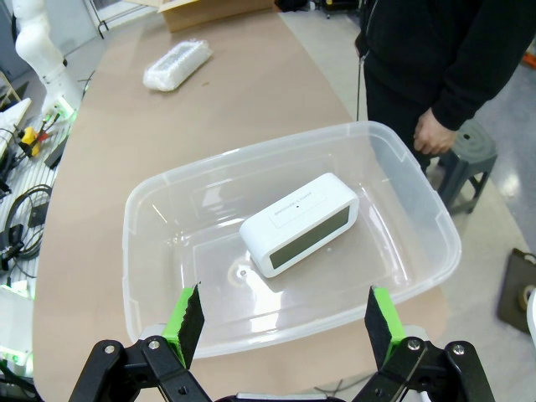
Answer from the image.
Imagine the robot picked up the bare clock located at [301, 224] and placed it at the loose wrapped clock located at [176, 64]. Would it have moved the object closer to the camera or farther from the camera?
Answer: Farther.
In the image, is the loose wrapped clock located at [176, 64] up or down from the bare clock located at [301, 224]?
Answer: Up.
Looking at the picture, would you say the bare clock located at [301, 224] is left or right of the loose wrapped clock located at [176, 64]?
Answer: Right.
